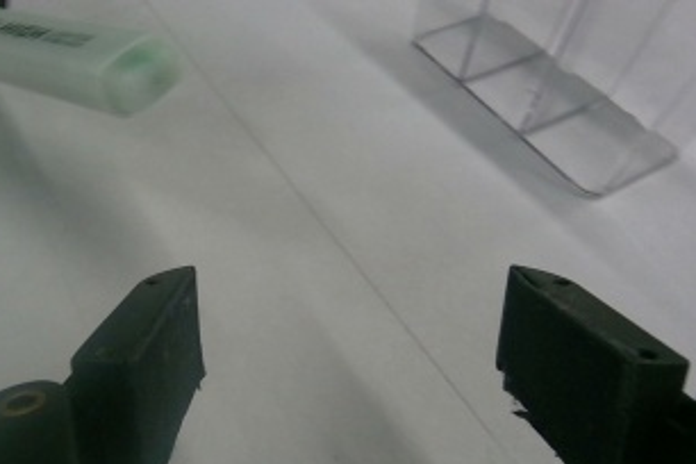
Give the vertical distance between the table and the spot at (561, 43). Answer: Approx. 4.6 centimeters.
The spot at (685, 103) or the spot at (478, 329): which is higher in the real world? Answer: The spot at (685, 103).
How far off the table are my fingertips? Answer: Approx. 5.2 centimeters.
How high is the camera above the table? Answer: Approx. 15.0 centimeters.
